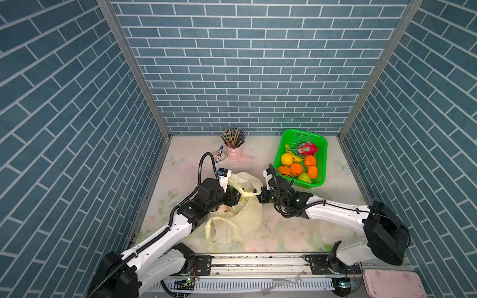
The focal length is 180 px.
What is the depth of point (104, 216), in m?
0.72
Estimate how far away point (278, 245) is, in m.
0.81
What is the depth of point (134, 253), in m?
0.43
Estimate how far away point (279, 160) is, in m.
1.05
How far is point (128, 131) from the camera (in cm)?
86.5
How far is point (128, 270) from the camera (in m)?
0.41
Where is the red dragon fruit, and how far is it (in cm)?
(305, 148), 106.5 cm
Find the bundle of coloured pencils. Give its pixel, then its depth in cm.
(234, 138), 105.6 cm
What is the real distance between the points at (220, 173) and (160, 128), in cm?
71.1
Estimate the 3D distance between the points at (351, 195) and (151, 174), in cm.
113.0
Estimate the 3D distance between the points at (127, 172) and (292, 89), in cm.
92.7
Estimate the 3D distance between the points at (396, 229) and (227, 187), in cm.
52.3
